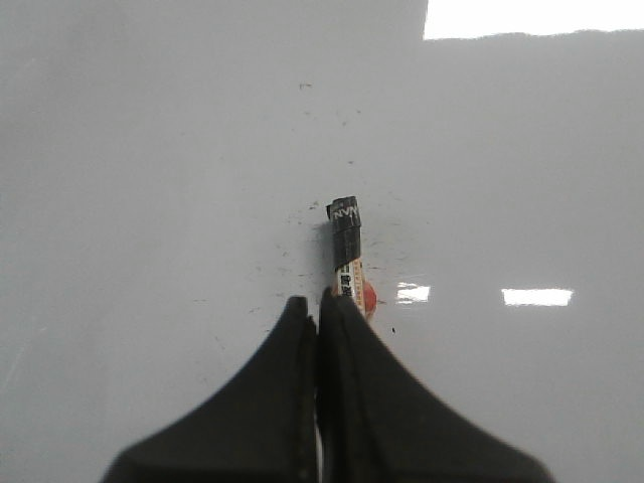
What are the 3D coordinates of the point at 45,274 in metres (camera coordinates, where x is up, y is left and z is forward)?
(-0.039, 0.194, 0.349)

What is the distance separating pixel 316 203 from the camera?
0.35 m

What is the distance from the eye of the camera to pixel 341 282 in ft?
1.01

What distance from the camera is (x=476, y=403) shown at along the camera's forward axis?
31.7cm

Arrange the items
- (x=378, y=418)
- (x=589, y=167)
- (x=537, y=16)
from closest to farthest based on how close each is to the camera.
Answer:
1. (x=378, y=418)
2. (x=589, y=167)
3. (x=537, y=16)

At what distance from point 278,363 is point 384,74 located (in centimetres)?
31.1

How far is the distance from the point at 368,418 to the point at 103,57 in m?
0.39

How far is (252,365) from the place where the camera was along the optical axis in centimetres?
8.4

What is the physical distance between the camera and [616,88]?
0.35 m

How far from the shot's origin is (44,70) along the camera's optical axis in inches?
14.95

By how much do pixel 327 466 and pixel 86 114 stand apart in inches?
13.97

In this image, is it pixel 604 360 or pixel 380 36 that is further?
pixel 380 36

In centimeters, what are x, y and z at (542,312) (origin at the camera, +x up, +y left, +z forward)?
(-6.1, -14.3, 32.3)

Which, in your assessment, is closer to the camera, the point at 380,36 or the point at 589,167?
the point at 589,167

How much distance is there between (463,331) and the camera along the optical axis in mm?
325

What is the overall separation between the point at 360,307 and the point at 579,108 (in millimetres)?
207

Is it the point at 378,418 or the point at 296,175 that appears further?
the point at 296,175

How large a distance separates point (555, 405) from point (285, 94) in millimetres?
277

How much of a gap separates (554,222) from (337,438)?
0.30 metres

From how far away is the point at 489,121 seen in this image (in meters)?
0.35

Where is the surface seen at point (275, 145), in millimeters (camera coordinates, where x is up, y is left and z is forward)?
(53, 34, 357)

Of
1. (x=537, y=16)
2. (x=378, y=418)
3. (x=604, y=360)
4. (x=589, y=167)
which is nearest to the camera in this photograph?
(x=378, y=418)

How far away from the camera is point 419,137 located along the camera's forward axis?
1.149 ft
